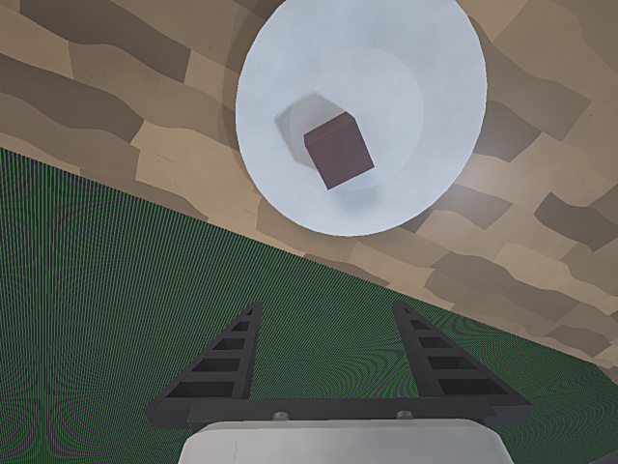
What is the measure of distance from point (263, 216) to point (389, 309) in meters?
1.622

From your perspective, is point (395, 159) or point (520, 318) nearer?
point (395, 159)

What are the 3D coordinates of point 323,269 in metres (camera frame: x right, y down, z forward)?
(0.081, 0.214, 1.580)

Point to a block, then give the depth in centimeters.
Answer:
(338,150), 25.1 centimeters

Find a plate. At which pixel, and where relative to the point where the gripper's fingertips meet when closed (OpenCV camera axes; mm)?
(372, 77), offset (53, -184, 139)

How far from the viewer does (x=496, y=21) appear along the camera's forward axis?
0.822ft

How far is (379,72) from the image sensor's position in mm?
264

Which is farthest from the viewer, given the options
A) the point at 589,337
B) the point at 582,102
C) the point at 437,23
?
the point at 589,337

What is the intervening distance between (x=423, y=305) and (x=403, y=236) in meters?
1.593

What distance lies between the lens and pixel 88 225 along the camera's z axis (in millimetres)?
1386

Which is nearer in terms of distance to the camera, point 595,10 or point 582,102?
point 595,10

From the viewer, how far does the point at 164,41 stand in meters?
0.249

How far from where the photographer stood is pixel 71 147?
0.292m

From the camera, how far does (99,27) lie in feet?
0.795

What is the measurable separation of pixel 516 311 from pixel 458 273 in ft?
0.477

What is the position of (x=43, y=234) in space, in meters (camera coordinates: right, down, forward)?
(-1.357, 0.012, 1.402)

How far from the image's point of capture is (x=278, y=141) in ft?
0.948

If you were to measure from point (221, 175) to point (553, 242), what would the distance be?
17.69 inches

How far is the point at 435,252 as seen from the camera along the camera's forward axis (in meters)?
0.380
